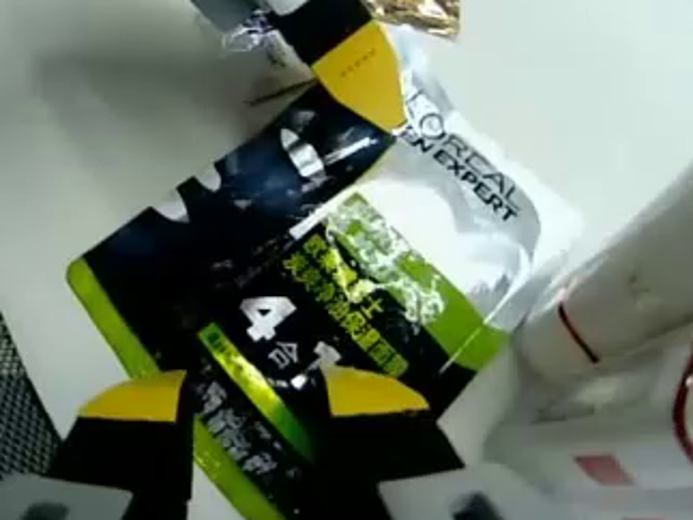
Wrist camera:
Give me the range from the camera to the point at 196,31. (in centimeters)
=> 18.1 cm.
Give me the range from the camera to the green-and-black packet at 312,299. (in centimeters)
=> 14.0 cm.
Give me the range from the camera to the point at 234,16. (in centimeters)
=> 11.7 cm.
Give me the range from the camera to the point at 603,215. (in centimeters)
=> 17.4 cm.
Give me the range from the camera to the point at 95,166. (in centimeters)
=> 14.8 cm.
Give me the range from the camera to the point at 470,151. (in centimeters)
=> 17.0 cm.
